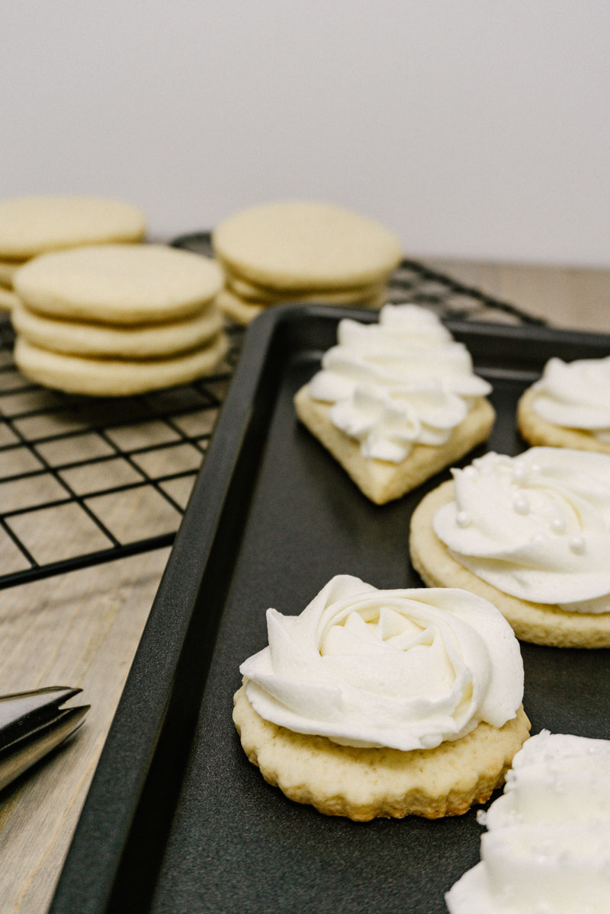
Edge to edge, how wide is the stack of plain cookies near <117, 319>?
Approx. 69 millimetres.
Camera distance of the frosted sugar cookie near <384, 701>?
Approx. 263 millimetres.
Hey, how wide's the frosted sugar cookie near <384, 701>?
Approx. 63 millimetres.
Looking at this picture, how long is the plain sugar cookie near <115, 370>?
Approx. 65 millimetres.
